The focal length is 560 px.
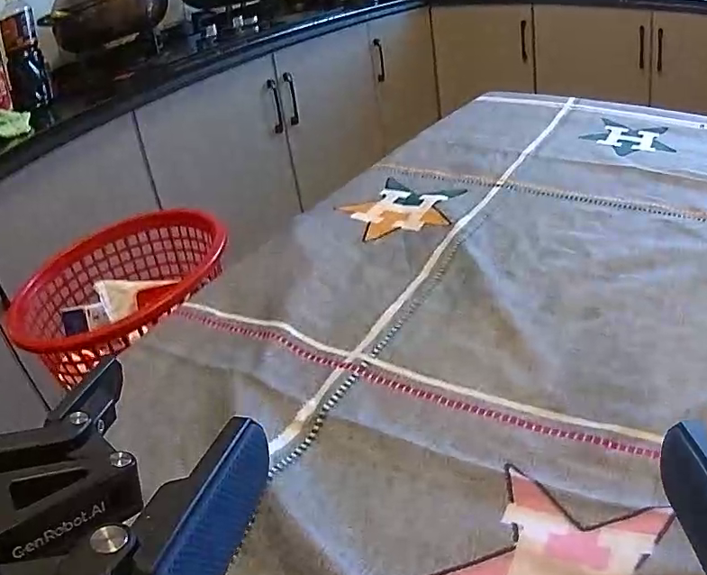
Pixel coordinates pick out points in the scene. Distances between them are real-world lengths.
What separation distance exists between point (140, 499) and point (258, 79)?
1.138m

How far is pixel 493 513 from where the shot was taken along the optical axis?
0.206 meters

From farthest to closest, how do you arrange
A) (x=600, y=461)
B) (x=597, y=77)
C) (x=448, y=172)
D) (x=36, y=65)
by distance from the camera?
(x=597, y=77) > (x=36, y=65) > (x=448, y=172) > (x=600, y=461)

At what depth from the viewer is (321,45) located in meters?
1.291

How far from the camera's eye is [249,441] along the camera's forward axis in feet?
0.384

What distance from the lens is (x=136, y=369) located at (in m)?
0.323

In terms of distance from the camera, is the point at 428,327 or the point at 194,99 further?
the point at 194,99

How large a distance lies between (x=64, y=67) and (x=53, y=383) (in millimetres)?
747

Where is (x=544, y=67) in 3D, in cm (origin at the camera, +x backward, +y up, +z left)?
(-153.7, 68.6, -56.9)

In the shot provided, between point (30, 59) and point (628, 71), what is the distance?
1547mm

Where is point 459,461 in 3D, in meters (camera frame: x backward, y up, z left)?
(-0.232, -0.077, -0.045)

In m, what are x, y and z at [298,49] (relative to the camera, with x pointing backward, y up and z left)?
(-1.231, 0.560, 0.149)

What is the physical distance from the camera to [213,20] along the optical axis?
1.366m

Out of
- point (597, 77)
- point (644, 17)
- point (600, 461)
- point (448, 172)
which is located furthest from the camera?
point (597, 77)

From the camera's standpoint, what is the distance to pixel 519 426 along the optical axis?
0.792ft

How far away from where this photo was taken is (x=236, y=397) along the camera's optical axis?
287 millimetres

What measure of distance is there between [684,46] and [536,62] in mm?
467

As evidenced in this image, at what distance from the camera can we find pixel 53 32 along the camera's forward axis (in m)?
1.038

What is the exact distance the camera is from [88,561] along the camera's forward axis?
0.243 feet

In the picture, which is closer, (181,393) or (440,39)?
(181,393)

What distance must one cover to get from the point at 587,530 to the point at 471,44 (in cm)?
172.1

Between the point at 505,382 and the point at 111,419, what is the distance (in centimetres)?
18.4

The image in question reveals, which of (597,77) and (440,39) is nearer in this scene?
(597,77)
